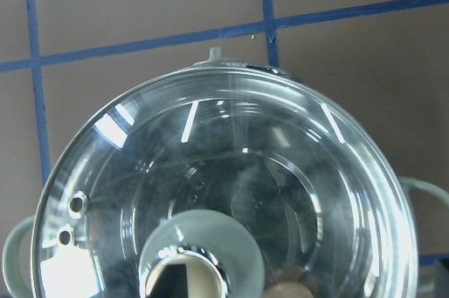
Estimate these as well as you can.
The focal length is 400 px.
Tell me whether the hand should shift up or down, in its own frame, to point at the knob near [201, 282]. down
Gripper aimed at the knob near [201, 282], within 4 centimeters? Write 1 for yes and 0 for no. 0
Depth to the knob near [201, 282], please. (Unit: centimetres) 19.8 centimeters
